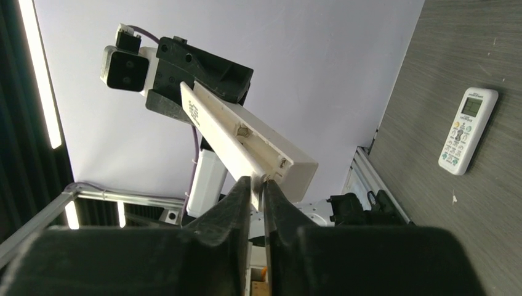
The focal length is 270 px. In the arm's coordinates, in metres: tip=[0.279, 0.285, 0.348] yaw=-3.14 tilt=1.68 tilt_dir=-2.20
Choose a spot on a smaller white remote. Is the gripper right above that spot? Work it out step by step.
Smaller white remote: at (479, 98)
Going straight down, the gripper lands at: (293, 185)
Error right in the picture ≈ 0.088 m
Error up in the picture ≈ 0.247 m
Picture right, in the arm's axes = (cos(yaw), sin(yaw)) = (cos(-3.14), sin(-3.14)) = (-1.000, -0.002)
Picture up, in the arm's axes = (-sin(yaw), cos(yaw)) = (0.002, -1.000)
Move = error right * picture right + error up * picture up = 0.088 * (-1.000, -0.002) + 0.247 * (0.002, -1.000) = (-0.088, -0.247) m
Target = tip + move = (0.279, 0.285) + (-0.088, -0.247) = (0.191, 0.038) m
Distance to move = sqrt((-0.088)^2 + (-0.247)^2) = 0.262 m
Lined up (within 0.02 m)? 0.262 >= 0.02, so no
